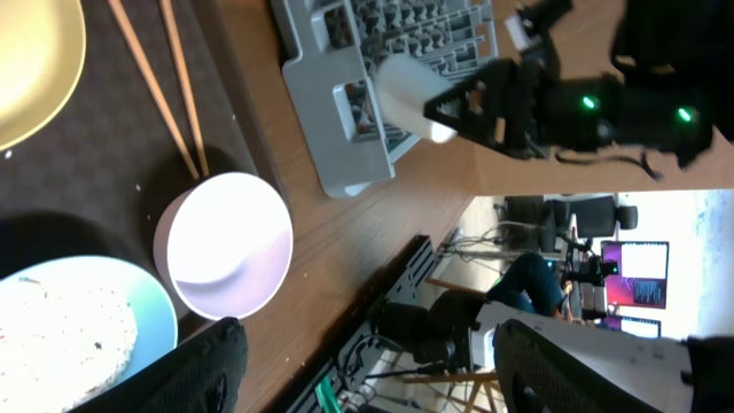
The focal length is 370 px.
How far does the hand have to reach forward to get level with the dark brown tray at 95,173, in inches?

6.8

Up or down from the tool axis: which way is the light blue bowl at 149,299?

down

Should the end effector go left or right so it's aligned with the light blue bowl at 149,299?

left

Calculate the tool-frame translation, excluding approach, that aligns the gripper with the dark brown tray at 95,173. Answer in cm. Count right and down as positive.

[-19.2, 2.0]

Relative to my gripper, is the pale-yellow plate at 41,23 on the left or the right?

left

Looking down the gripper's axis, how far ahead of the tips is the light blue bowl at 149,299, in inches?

5.2

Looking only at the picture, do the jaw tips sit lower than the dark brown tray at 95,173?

yes

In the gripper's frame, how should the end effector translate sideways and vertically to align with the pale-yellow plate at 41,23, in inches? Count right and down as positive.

[-8.1, -2.9]

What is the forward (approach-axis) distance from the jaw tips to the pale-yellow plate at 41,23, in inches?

7.4

